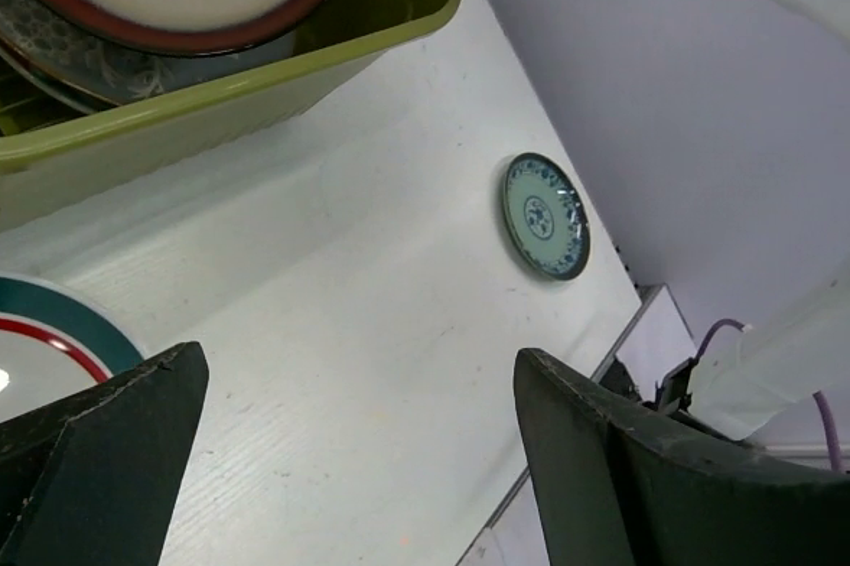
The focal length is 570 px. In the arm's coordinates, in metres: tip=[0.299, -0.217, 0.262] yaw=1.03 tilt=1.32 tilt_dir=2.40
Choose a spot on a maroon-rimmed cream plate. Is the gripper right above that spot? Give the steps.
Maroon-rimmed cream plate: pixel (290, 9)
Where the gripper would land: (113, 441)
Gap right in the image ≈ 0.026 m
Gap up in the image ≈ 0.238 m
Image right, in the arm's axes = (cos(yaw), sin(yaw)) = (cos(1.03), sin(1.03)) = (0.515, 0.857)
Image up, in the arm's axes = (-sin(yaw), cos(yaw)) = (-0.857, 0.515)
Move = gap right × image right + gap up × image up = 0.026 × (0.515, 0.857) + 0.238 × (-0.857, 0.515) = (-0.191, 0.145) m
Goal = tip + move = (0.299, -0.217) + (-0.191, 0.145) = (0.108, -0.072) m
Length of the move = √((-0.191)² + 0.145²) = 0.240 m
Lined up (within 0.02 m)? 0.240 ≥ 0.02, so no
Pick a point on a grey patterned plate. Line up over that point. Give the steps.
Grey patterned plate: pixel (117, 74)
Where the gripper would land: (113, 441)
Gap right in the image ≈ -0.048 m
Gap up in the image ≈ 0.192 m
Image right, in the arm's axes = (cos(yaw), sin(yaw)) = (cos(1.03), sin(1.03)) = (0.515, 0.857)
Image up, in the arm's axes = (-sin(yaw), cos(yaw)) = (-0.857, 0.515)
Move = gap right × image right + gap up × image up = -0.048 × (0.515, 0.857) + 0.192 × (-0.857, 0.515) = (-0.189, 0.058) m
Goal = tip + move = (0.299, -0.217) + (-0.189, 0.058) = (0.110, -0.159) m
Length of the move = √((-0.189)² + 0.058²) = 0.198 m
Lined up already (within 0.02 m)? 0.198 ≥ 0.02, so no
